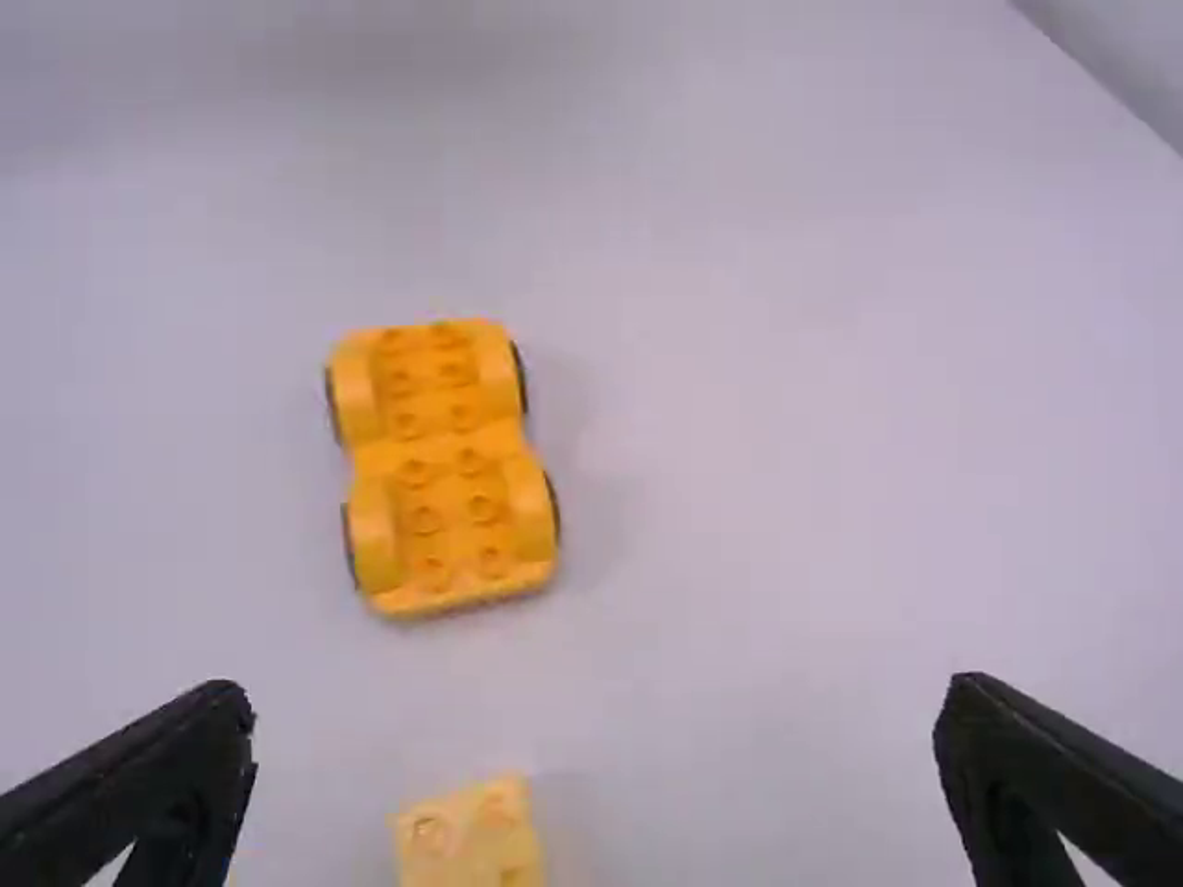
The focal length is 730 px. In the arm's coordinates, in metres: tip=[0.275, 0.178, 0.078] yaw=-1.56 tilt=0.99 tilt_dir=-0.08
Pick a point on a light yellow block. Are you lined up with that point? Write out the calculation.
Light yellow block: at (472, 838)
Where the gripper would land if it went straight down: (540, 797)
Gap right in the image ≈ -0.017 m
Gap up in the image ≈ -0.011 m
Image right, in the arm's axes = (cos(yaw), sin(yaw)) = (cos(-1.56), sin(-1.56)) = (0.011, -1.000)
Image up, in the arm's axes = (-sin(yaw), cos(yaw)) = (1.000, 0.011)
Move = gap right · image right + gap up · image up = -0.017 · (0.011, -1.000) + (-0.011) · (1.000, 0.011) = (-0.011, 0.017) m
Target = tip + move = (0.275, 0.178) + (-0.011, 0.017) = (0.264, 0.195) m
Distance to move = √((-0.011)² + 0.017²) = 0.02025 m
Lined up (within 0.02 m)? 0.02025 ≥ 0.02, so no
